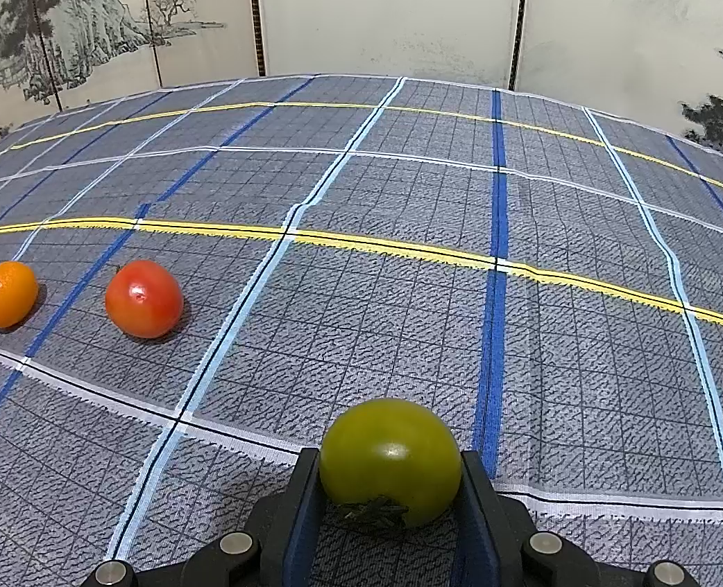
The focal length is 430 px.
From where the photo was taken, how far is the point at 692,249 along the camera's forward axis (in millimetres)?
210

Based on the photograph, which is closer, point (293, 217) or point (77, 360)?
point (77, 360)

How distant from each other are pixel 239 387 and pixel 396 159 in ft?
0.631

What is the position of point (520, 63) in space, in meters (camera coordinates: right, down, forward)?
(0.278, -0.432, 0.661)

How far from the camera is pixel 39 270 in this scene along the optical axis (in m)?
0.215

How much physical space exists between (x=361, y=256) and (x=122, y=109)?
0.494 m

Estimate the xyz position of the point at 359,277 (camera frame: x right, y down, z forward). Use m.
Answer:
(-0.001, -0.007, 0.188)

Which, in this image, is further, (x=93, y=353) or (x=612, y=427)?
(x=93, y=353)

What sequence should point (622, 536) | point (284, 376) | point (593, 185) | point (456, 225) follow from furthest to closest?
point (593, 185), point (456, 225), point (284, 376), point (622, 536)

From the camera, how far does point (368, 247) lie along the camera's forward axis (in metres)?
0.204

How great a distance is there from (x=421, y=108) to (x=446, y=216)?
18.9 centimetres

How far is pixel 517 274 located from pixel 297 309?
0.330ft

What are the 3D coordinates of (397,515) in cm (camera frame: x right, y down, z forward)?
(0.8, 5.3, 9.2)

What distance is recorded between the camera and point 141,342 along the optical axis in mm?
166

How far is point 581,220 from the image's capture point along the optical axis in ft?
0.736

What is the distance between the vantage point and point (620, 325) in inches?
6.41

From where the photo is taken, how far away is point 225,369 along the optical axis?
0.154m

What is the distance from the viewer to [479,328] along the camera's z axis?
0.164 metres

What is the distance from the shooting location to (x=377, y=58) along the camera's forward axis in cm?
73.3

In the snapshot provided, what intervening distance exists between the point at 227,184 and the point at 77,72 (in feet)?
4.434

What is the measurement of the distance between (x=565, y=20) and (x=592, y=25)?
0.048 m

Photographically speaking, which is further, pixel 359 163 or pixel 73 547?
pixel 359 163

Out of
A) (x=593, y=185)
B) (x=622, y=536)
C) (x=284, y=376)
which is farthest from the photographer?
(x=593, y=185)
